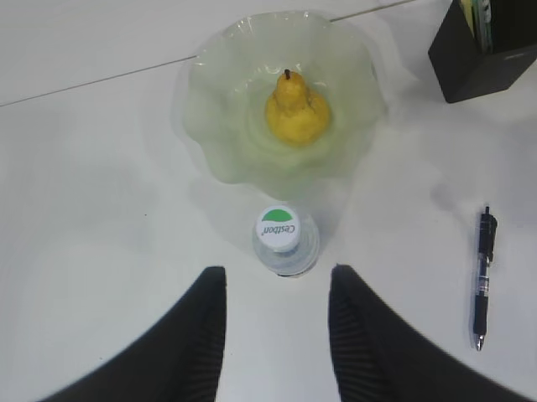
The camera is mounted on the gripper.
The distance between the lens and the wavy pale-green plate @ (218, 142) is 0.464 meters.
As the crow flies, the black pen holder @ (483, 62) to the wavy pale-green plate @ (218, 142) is 0.278 meters.
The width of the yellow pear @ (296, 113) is 0.072 meters.
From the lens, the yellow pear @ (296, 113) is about 0.430 meters away.
